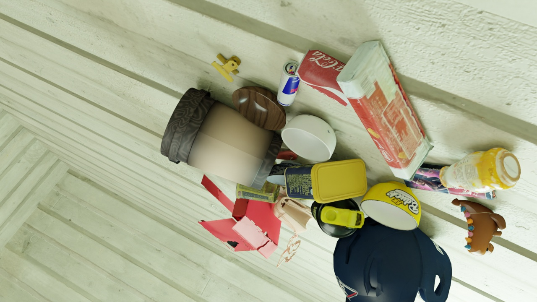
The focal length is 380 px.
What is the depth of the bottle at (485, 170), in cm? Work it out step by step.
Edges: (439, 178), (520, 165)
Real span ≈ 12.4 cm
Apparent span = √((520 - 439)² + (178 - 165)²) = 82 px
Distance from the camera = focal length · real span / apparent span = 380 · 12.4 / 82 = 57.5 cm
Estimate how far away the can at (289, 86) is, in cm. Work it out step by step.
Edges: (294, 60), (284, 106)
Real span ≈ 7.9 cm
Apparent span = √((294 - 284)² + (106 - 60)²) = 47 px
Distance from the camera = focal length · real span / apparent span = 380 · 7.9 / 47 = 63.9 cm
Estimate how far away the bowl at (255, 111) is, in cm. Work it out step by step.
Edges: (234, 91), (285, 125)
Real span ≈ 12.1 cm
Apparent span = √((285 - 234)² + (125 - 91)²) = 61 px
Distance from the camera = focal length · real span / apparent span = 380 · 12.1 / 61 = 75.4 cm
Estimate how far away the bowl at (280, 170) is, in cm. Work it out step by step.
Edges: (290, 160), (272, 183)
Real span ≈ 7.1 cm
Apparent span = √((290 - 272)² + (183 - 160)²) = 29 px
Distance from the camera = focal length · real span / apparent span = 380 · 7.1 / 29 = 93.0 cm
